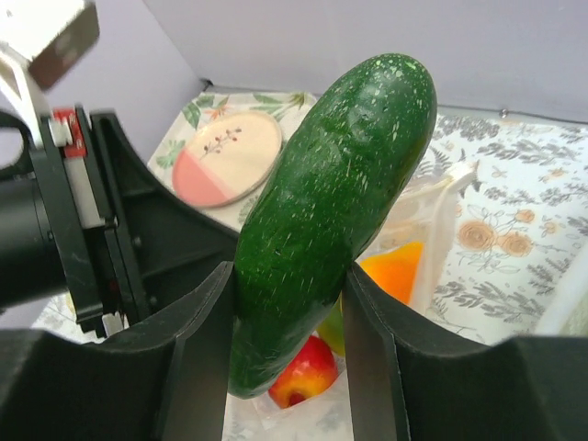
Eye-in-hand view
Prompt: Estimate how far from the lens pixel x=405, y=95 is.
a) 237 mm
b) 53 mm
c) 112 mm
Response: c

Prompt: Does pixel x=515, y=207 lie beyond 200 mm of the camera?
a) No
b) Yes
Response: b

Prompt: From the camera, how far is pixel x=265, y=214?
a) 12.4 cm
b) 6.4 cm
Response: a

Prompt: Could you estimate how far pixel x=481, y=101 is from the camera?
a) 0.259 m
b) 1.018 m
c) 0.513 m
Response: c

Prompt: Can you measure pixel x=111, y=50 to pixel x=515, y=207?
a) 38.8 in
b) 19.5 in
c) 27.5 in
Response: c

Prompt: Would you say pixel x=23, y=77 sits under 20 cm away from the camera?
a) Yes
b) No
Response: a

